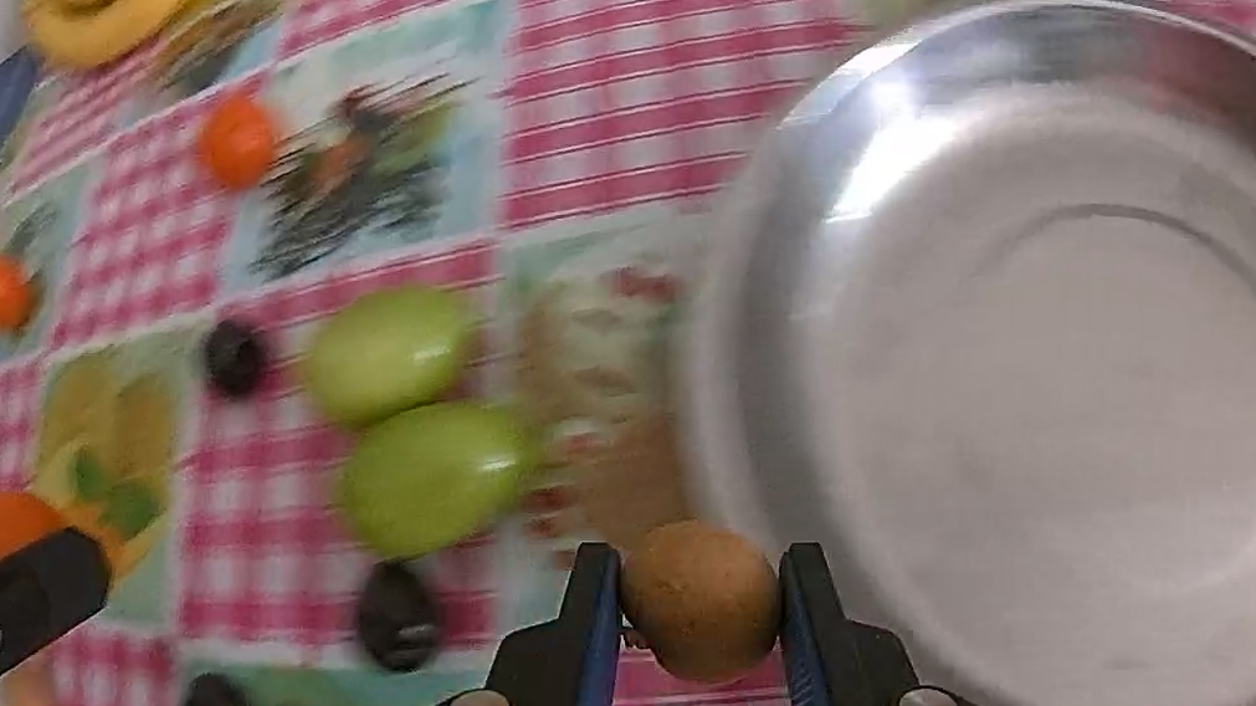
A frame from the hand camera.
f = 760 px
**Question:** After rotating the image 360 degrees, does the small orange at (x=235, y=142) appear to the left of the brown round fruit at (x=697, y=591)?
A. no
B. yes
**Answer:** B.

**Question:** If this photo were cropped to just its right half, would most of the small orange at (x=235, y=142) survive the crop?
A. yes
B. no
**Answer:** B.

**Question:** Adding atmospheric haze in post, where far objects fade toward gray, which of the brown round fruit at (x=697, y=591) or the small orange at (x=235, y=142) would fade more toward gray?
A. the small orange
B. the brown round fruit
**Answer:** A.

